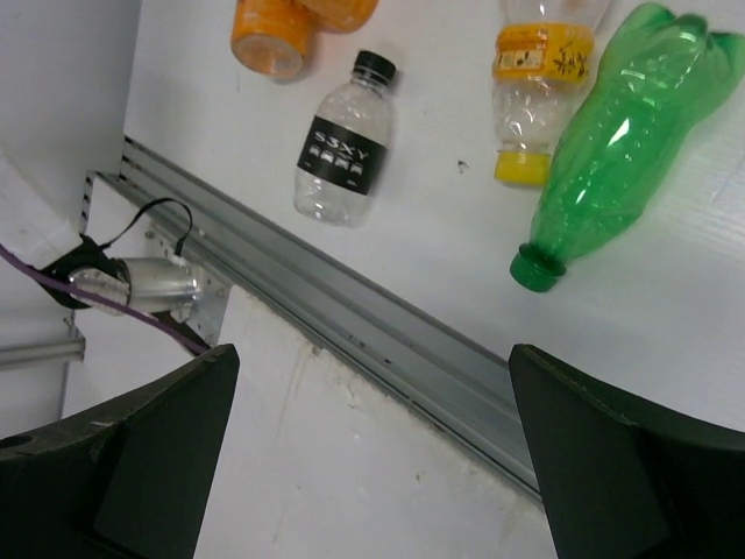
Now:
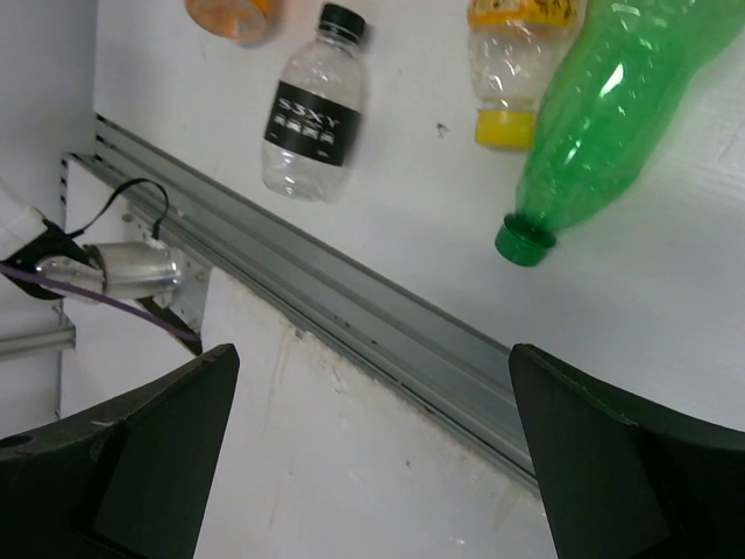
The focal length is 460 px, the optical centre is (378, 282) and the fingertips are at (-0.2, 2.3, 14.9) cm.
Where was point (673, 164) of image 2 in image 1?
[671, 205]
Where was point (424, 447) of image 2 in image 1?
[434, 462]
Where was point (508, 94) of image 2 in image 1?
[526, 139]
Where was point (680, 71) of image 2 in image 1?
[677, 127]
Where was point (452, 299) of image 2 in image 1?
[464, 321]
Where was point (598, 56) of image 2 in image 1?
[608, 110]
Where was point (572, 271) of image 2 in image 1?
[580, 298]
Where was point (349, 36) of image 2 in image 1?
[381, 79]
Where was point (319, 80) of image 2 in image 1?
[352, 117]
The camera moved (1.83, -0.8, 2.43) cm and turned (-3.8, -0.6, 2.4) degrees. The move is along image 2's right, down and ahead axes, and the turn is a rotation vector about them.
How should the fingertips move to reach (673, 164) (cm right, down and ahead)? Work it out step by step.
In image 1: (671, 205)
Lens distortion: small
Without the rotation = (671, 205) rotated by (3.8, 0.6, -2.4) degrees = (678, 160)
Parallax in x = 678 - 673 = 5 px, too small to triangulate
Depth ≈ 22.8 cm
Right of the camera ≈ 14.9 cm
Down from the camera ≈ -6.0 cm
From the fingertips = (right, down, depth) - fingertips = (14.9, -6.0, 22.8) - (-0.2, 2.3, 14.9) = (15.1, -8.3, 7.9) cm
Between the fingers? no
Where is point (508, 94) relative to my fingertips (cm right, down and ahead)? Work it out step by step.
In image 1: (526, 139)
Lens distortion: small
Without the rotation = (526, 139) rotated by (3.8, 0.6, -2.4) degrees = (528, 98)
Parallax in x = 528 - 508 = 20 px
Pixels from centre = 528 - 378 = 150 px
Depth = (focal length * move right - pixels from centre * move ahead) / parallax = (460 * 1.83 - 150 * 2.43) / 20 = (841.8 - 364.5) / 20 = 477.3 / 20 = 23.9 cm
Right of the camera = (x - centre x) * depth / focal length = (508 - 378) * 23.9 / 460 = 6.8 cm
Down from the camera = (y - centre y) * depth / focal length = (94 - 282) * 23.9 / 460 = -9.8 cm
From the fingertips = (right, down, depth) - fingertips = (6.8, -9.8, 23.9) - (-0.2, 2.3, 14.9) = (7.0, -12.1, 9.0) cm
Between the fingers? no
